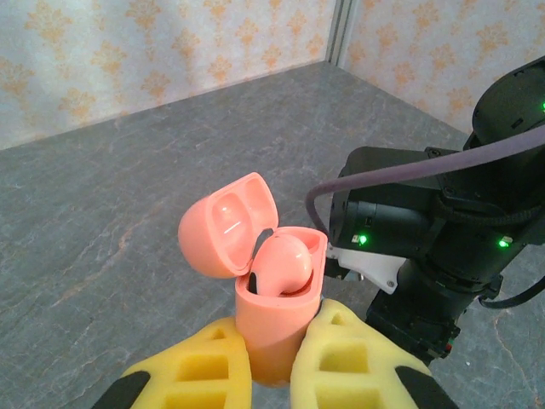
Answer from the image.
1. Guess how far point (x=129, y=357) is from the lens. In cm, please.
~32.0 cm
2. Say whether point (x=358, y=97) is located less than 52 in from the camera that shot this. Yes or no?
yes
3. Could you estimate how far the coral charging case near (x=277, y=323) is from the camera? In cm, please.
~7.5 cm
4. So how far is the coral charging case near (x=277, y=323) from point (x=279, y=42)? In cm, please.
~79.4 cm
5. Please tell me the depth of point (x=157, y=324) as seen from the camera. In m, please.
~0.345 m
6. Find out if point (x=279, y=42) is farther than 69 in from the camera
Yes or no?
no
